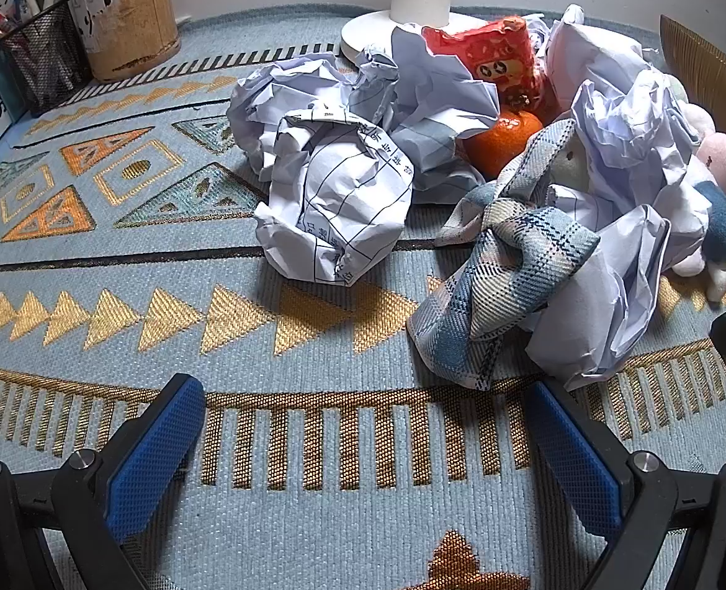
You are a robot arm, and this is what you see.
In three-dimensional space, how far apart are the point at [440, 446] and the point at [183, 448]? Answer: about 0.075 m
Tell me how far into the scene the point at [219, 471] sits, measured from the camera. Answer: about 0.101 m
Along the viewing direction, how far away is the point at [440, 446]? Answer: about 0.107 m
